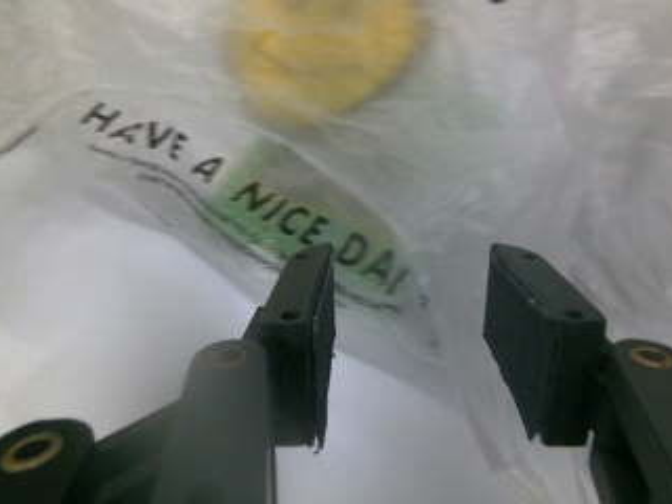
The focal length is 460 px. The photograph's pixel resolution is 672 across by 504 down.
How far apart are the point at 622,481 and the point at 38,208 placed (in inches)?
12.19

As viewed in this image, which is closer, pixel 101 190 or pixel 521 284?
pixel 521 284

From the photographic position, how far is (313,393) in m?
0.08

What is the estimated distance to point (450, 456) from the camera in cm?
18.0

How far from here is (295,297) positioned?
0.281 ft

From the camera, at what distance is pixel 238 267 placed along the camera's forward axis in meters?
0.23

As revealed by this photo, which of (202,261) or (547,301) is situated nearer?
(547,301)

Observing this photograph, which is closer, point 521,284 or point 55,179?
point 521,284

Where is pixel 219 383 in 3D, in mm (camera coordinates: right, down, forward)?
(-17, 19, 67)

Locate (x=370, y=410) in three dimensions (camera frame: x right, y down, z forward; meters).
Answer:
(0.015, 0.067, 0.193)

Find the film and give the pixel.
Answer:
(599,127)

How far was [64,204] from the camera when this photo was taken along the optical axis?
0.28 meters

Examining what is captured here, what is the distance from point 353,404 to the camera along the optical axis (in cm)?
19.5

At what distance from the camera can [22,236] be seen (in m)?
0.27

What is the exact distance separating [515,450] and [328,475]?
75 mm

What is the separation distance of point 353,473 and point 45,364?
0.16 metres

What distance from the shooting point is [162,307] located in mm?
233
